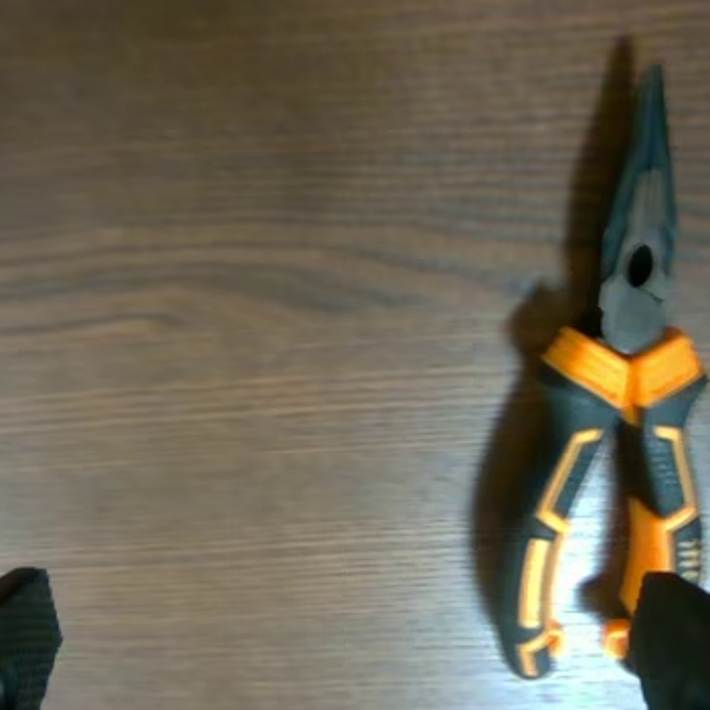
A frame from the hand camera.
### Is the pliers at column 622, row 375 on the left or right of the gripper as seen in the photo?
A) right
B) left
A) right

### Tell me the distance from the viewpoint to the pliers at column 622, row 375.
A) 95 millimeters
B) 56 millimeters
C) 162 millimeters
C) 162 millimeters

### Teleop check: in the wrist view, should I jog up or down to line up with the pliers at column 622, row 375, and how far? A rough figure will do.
1 millimeter up

